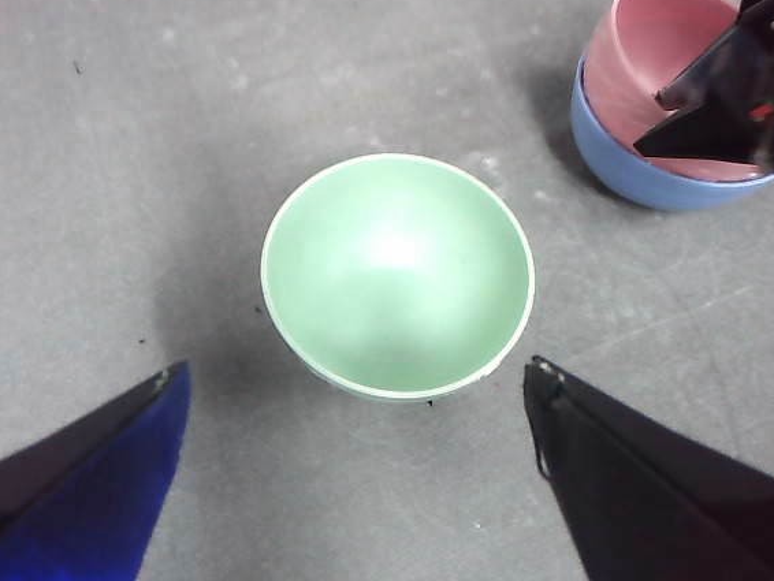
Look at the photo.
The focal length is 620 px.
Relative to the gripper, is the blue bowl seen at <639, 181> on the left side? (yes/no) no
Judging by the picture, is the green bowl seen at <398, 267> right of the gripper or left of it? right
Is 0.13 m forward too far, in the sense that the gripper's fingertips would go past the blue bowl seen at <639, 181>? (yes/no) no
